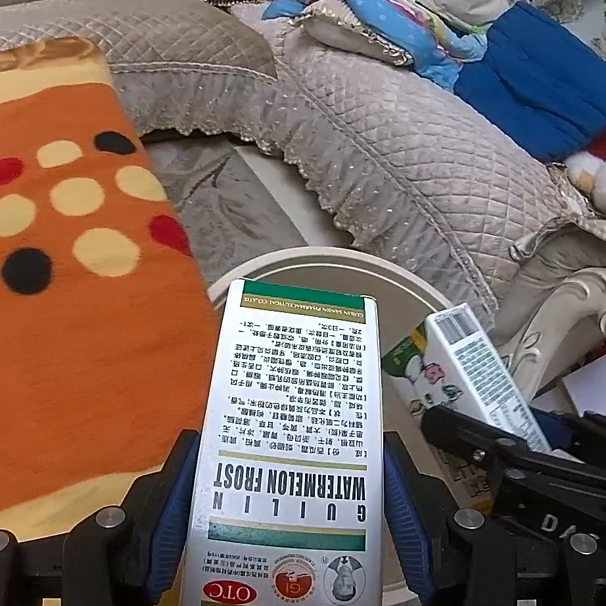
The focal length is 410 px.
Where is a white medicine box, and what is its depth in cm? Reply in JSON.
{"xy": [295, 442], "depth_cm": 10.6}
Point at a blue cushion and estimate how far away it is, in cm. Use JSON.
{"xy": [545, 93], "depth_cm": 69.9}
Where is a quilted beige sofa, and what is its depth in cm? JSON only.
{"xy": [394, 165], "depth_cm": 69.8}
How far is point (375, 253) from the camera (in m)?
0.796
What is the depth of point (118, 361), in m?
0.156
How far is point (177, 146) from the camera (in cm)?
101.8
